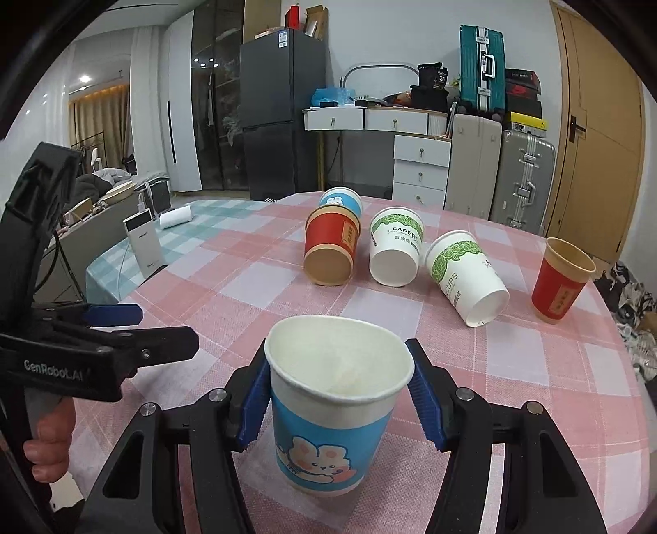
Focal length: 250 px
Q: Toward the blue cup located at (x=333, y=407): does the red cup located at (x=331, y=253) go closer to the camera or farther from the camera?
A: Closer
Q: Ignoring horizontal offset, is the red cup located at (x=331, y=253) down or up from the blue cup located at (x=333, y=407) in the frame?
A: Up
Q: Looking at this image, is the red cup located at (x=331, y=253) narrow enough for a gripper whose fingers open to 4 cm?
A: Nope
